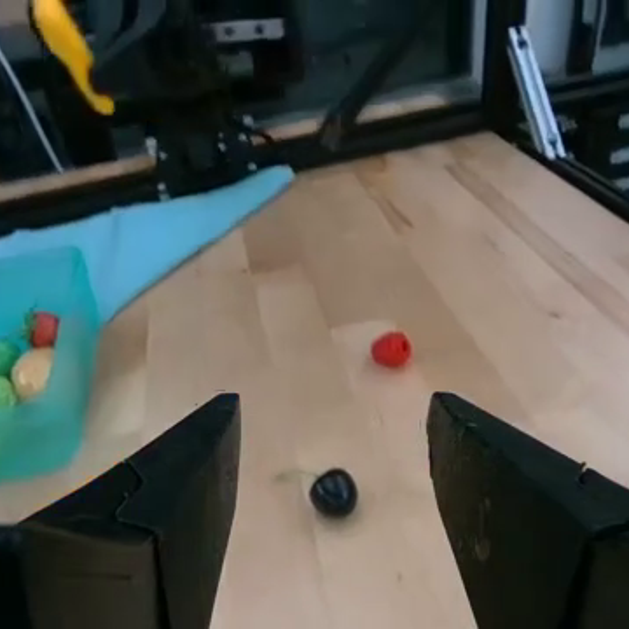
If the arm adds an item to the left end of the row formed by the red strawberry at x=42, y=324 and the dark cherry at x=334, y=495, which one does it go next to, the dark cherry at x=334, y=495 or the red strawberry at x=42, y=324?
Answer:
The red strawberry
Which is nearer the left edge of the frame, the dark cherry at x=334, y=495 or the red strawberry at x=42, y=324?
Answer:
The red strawberry
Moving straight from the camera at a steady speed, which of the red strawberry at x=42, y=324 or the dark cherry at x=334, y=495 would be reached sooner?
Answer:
The dark cherry
